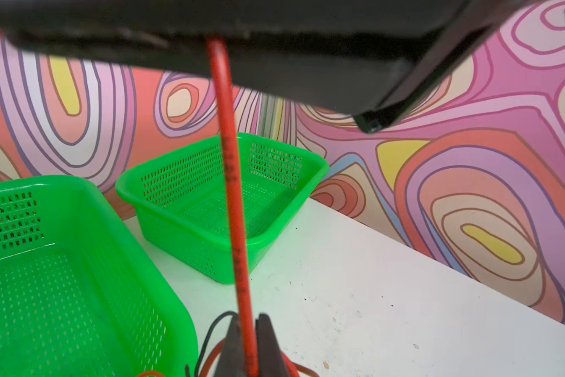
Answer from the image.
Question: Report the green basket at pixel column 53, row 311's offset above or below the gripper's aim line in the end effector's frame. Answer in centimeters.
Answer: Down 19.7 centimetres.

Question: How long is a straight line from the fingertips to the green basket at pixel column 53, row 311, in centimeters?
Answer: Approximately 34.4 centimetres.

